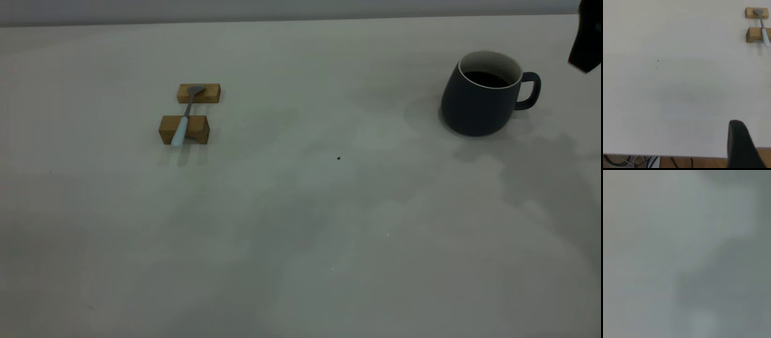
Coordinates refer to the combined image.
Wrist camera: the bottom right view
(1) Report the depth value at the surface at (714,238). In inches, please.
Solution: 11.7 inches.
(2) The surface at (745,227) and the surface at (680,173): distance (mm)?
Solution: 55 millimetres.
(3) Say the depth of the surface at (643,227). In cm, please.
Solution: 29.6 centimetres.
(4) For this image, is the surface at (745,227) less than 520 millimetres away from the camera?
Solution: Yes.
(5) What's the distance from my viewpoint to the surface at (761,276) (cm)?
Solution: 30.2 centimetres.
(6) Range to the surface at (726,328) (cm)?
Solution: 30.7 centimetres.
